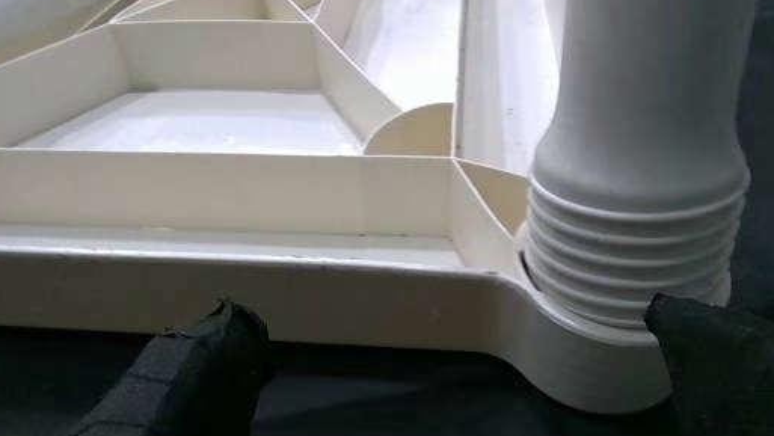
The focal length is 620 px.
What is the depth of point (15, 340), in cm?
17.0
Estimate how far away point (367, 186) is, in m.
0.18
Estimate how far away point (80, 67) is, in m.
0.27
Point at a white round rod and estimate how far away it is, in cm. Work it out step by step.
Pixel: (638, 175)
Edge pixels: (558, 98), (733, 123)
Size in pixels = √((733 - 558)² + (123 - 98)²) = 177 px
Physical size ≈ 3.3 cm
Distance from the camera = focal length × physical size / size in pixels = 620 × 3.3 / 177 = 11.6 cm
